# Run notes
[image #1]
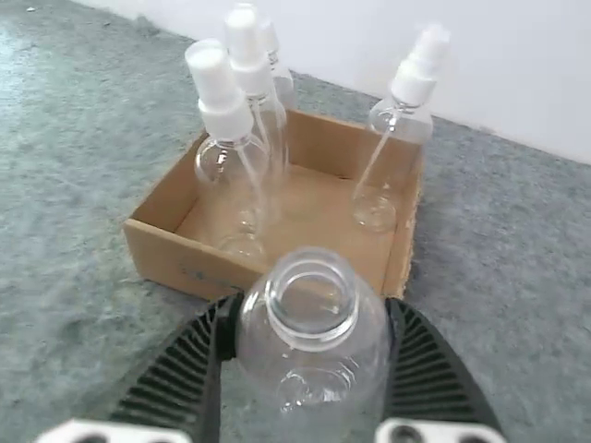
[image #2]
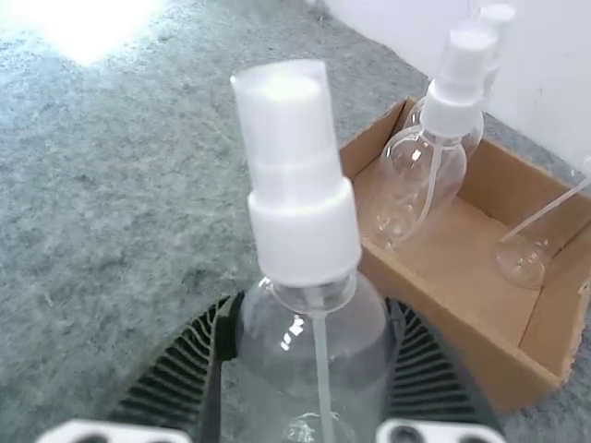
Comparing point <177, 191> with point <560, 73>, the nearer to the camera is point <177, 191>.
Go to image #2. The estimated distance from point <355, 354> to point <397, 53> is 54 cm.
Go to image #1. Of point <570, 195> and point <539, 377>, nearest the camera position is point <539, 377>.
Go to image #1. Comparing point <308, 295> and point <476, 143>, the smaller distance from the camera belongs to point <308, 295>.
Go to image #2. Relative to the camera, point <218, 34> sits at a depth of 50 cm.
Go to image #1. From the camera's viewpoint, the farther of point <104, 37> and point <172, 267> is point <104, 37>.
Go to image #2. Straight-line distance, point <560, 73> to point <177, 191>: 40 cm.
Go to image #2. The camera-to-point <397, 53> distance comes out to 56 cm.
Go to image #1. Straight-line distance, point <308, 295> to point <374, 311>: 2 cm.
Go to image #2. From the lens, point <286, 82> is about 8 cm away.
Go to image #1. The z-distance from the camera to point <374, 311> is 12 cm.
